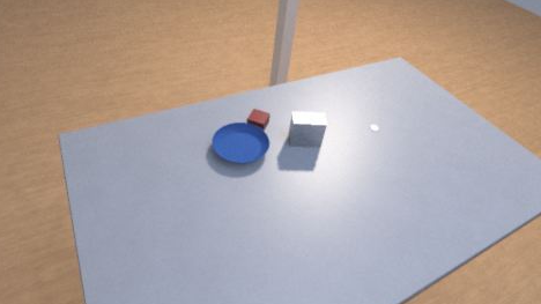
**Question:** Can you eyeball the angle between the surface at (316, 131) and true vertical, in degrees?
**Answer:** About 0°.

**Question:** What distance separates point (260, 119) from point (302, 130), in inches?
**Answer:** About 4 inches.

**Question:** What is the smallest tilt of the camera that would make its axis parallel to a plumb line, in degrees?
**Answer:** About 44°.

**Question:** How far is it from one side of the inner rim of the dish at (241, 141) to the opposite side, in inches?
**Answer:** About 5 inches.

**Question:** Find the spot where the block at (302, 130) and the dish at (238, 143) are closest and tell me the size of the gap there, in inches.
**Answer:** About 2 inches.

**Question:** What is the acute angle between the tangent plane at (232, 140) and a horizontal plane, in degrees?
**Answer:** About 1°.

